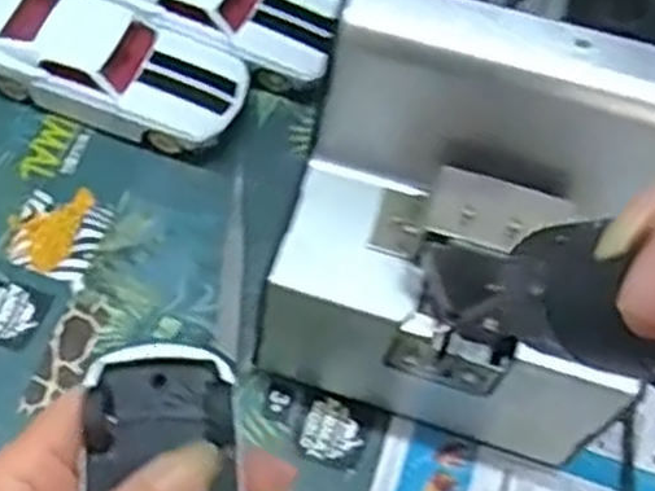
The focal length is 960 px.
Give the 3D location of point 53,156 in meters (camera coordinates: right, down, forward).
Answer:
(-0.124, -0.041, 0.425)

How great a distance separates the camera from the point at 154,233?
413mm

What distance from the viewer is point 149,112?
0.42 metres

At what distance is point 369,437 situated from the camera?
14.92 inches

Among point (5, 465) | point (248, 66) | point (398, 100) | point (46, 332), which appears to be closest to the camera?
point (5, 465)

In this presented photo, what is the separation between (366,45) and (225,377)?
11.4cm

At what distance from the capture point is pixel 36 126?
0.43m

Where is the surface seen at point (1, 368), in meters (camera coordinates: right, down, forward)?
(-0.132, 0.050, 0.375)

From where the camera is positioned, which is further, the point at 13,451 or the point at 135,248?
the point at 135,248

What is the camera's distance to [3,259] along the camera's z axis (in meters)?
0.40

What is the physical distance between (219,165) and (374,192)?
116 mm

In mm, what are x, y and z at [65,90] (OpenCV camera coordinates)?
(-117, -70, 417)

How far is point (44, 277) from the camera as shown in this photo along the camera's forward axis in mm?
396

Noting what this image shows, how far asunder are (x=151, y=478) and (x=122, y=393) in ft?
0.10

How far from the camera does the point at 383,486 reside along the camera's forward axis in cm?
37.0

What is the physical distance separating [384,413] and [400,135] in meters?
0.11

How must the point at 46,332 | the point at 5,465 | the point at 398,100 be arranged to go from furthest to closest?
the point at 46,332 > the point at 398,100 > the point at 5,465

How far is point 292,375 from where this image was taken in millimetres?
384

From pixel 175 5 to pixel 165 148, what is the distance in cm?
6.8

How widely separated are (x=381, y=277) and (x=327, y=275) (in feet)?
0.06

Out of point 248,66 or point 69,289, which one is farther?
point 248,66

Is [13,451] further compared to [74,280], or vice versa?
[74,280]

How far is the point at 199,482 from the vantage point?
0.29 metres
